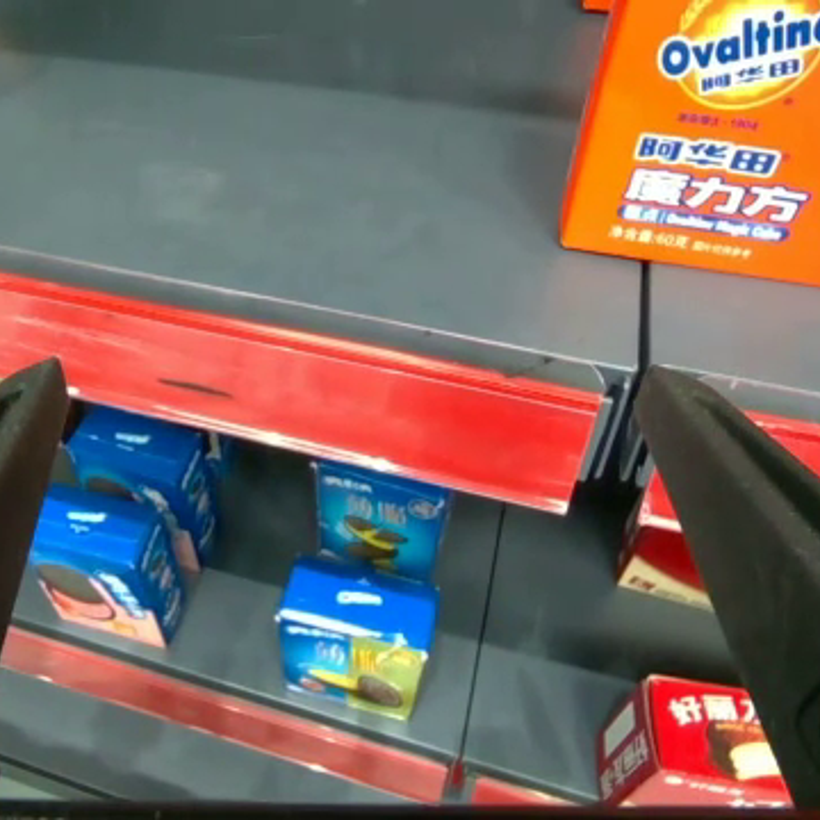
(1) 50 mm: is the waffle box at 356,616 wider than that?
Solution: Yes.
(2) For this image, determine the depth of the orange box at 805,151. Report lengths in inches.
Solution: 8.1 in.
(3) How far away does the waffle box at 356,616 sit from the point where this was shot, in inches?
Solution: 18.4 in.
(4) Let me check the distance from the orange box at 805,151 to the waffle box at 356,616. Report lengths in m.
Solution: 0.346 m.
